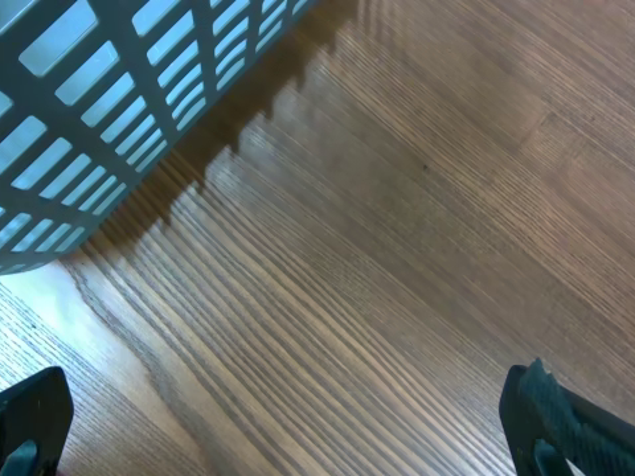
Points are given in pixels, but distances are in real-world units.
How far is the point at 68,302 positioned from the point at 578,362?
0.368m

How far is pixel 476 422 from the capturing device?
0.309 meters

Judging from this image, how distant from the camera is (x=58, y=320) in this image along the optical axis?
0.930 ft

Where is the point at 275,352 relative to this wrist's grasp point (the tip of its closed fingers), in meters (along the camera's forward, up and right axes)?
(0.204, -0.046, -0.022)

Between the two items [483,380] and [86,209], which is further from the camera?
[483,380]

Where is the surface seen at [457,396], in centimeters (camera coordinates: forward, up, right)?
(31.0, -11.2, 9.8)

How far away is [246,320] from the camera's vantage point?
11.78 inches

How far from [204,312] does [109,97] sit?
171 millimetres

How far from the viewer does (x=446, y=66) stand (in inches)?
13.49

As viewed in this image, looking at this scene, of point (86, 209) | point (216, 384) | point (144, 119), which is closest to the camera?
point (144, 119)

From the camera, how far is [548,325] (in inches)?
12.78

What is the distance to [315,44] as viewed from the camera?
0.332 metres

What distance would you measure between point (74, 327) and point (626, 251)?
409 mm

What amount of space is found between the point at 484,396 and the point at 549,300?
0.281 feet

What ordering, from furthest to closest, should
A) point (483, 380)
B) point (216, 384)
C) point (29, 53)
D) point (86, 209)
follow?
point (483, 380), point (216, 384), point (86, 209), point (29, 53)

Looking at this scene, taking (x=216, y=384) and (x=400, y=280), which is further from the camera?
(x=400, y=280)

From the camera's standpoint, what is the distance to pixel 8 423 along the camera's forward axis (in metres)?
0.071

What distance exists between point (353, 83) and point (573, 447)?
0.982ft

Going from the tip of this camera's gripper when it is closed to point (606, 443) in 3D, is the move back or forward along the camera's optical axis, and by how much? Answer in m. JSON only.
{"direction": "back", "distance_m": 0.027}

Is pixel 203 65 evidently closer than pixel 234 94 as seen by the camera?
Yes

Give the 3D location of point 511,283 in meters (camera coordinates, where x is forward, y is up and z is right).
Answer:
(0.326, -0.034, 0.142)

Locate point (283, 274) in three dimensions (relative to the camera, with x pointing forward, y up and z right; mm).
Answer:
(306, -26, -25)

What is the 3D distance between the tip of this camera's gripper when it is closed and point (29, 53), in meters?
0.121

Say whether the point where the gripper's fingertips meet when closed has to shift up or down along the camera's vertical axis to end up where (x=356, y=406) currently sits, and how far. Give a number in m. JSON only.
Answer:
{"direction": "down", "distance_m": 0.084}

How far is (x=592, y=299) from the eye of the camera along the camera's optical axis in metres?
0.331

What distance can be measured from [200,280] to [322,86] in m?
0.172

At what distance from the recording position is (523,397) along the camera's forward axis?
0.090 meters
